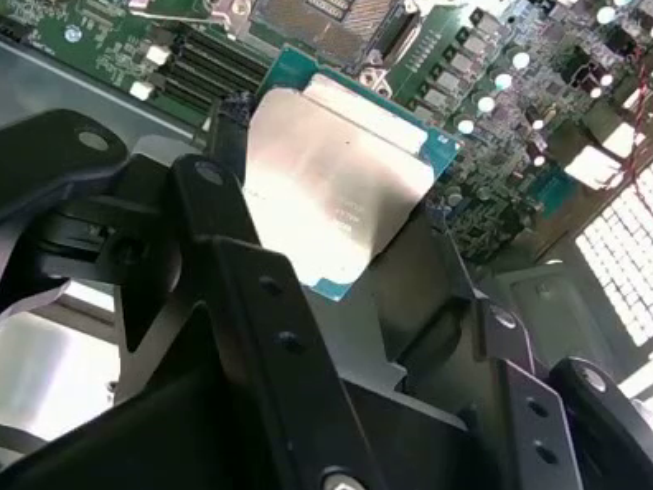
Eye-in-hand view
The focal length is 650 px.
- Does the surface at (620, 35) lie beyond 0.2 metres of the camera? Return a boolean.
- True
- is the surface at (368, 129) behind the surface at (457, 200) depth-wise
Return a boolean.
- False
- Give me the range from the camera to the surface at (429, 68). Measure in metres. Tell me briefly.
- Around 0.321 metres.
